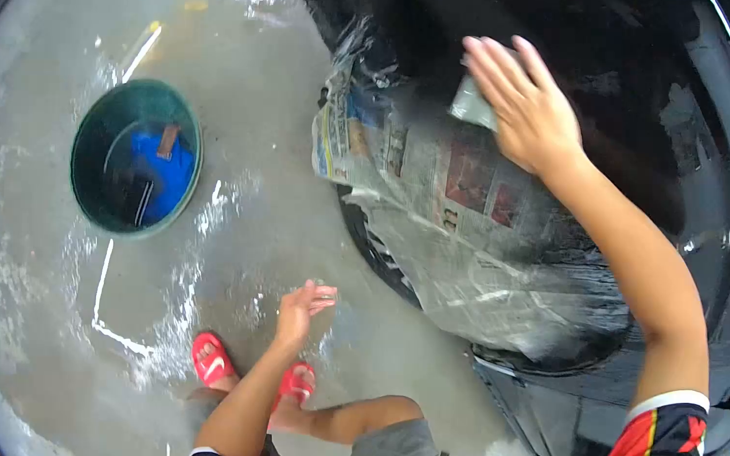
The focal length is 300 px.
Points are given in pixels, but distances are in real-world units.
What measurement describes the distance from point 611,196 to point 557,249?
19.9 cm

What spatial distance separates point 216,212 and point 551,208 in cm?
77.4

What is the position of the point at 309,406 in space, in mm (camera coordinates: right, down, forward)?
(-196, 577, 844)

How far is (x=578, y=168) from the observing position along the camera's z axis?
245 mm

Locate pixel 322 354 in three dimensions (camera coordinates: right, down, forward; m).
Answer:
(-0.143, 0.398, 0.886)

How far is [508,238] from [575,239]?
12.0 centimetres

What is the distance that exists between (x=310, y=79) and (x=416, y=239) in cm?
63.3

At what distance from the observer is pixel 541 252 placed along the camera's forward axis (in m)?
0.423

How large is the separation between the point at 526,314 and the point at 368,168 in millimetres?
460

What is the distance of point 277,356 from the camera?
1.226ft

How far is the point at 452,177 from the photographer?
1.621ft

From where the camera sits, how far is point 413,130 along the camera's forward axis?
0.493m

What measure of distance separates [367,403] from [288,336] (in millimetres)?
336

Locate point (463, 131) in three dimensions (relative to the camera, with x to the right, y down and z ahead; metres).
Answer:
(0.149, -0.149, 0.428)

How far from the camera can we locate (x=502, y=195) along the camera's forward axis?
444 millimetres

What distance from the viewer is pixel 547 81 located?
0.803 feet

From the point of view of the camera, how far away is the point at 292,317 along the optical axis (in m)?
0.420

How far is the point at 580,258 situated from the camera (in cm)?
36.9
